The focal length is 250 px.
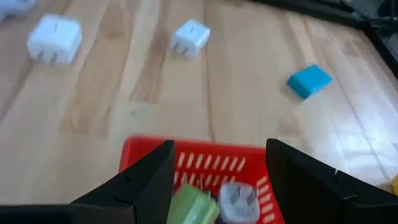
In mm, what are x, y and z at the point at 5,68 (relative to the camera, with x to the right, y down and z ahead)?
(-192, -43, 249)

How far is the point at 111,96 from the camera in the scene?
0.26 meters

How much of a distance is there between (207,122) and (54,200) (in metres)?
0.15

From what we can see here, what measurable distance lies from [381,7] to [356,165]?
354.7 cm

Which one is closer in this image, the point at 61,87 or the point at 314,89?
the point at 61,87

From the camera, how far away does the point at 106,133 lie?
23.4 centimetres

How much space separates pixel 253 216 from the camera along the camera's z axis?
0.585ft

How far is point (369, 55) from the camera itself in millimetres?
460

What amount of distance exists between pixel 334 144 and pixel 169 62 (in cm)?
22.5

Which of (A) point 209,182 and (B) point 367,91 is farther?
(B) point 367,91

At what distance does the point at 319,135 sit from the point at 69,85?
28.6 centimetres

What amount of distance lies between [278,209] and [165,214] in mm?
115

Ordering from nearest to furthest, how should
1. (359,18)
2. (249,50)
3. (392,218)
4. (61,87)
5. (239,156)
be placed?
1. (392,218)
2. (239,156)
3. (61,87)
4. (249,50)
5. (359,18)

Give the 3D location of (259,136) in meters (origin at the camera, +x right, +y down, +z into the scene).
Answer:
(0.068, 0.026, 0.279)

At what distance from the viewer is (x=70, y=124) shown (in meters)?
0.23

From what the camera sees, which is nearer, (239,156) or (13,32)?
(239,156)

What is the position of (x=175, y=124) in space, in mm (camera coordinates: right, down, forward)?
(-25, 13, 260)

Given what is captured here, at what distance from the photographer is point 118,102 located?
258 millimetres

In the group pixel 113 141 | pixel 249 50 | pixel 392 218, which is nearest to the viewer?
pixel 392 218

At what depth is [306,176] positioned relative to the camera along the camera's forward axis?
0.07m

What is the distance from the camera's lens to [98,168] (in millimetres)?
213

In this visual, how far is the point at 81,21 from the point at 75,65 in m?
0.08

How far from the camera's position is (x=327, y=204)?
6.3cm
